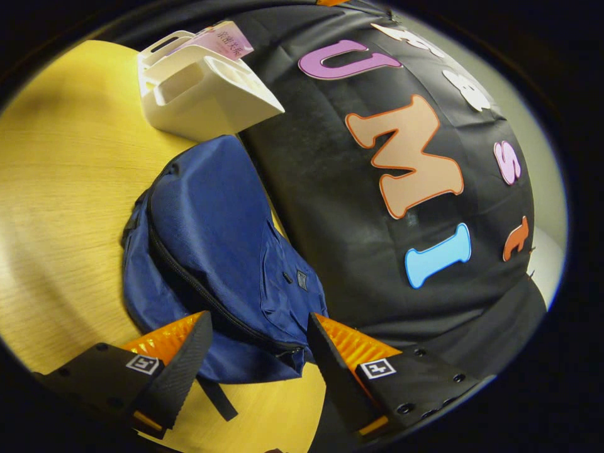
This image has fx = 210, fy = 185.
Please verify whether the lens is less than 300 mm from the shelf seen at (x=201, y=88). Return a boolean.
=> True
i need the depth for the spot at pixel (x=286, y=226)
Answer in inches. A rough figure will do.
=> Approximately 23 in.
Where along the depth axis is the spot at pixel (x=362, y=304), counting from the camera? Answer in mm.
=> That's 608 mm.
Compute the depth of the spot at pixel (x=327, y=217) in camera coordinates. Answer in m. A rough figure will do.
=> 0.56 m or so.
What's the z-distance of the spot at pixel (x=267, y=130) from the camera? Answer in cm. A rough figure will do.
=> 54 cm or so.
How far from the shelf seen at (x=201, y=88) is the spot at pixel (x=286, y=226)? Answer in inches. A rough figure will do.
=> Close to 18 in.
